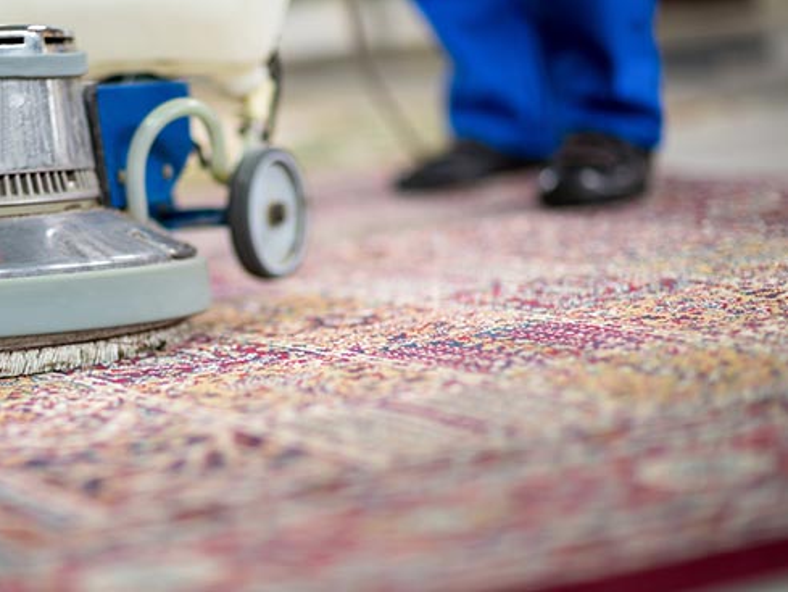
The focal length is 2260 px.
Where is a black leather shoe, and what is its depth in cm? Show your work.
Pixel: (460, 166)
Edges: (395, 181), (540, 160)
Size in the image = √((540 - 395)² + (181 - 160)²) = 147 px
True size ≈ 22.1 cm
Depth = focal length · true size / size in the image = 2260 · 22.1 / 147 = 339.8 cm
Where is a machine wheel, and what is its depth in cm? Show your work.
Pixel: (268, 213)
Edges: (265, 149), (271, 278)
Size in the image = √((271 - 265)² + (278 - 149)²) = 129 px
True size ≈ 13.2 cm
Depth = focal length · true size / size in the image = 2260 · 13.2 / 129 = 231.3 cm
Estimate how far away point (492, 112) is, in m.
3.47
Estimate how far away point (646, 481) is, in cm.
157.1
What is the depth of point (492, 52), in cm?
346.5
